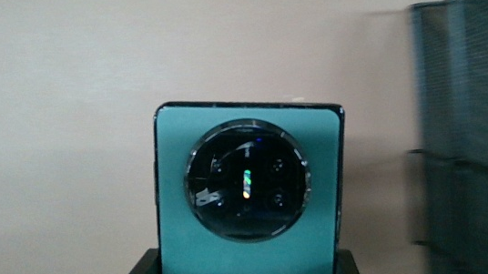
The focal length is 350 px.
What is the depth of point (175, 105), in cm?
13.1
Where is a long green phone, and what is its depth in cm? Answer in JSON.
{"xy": [249, 171], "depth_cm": 12.9}
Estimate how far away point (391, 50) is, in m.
0.33
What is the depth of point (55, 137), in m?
0.30
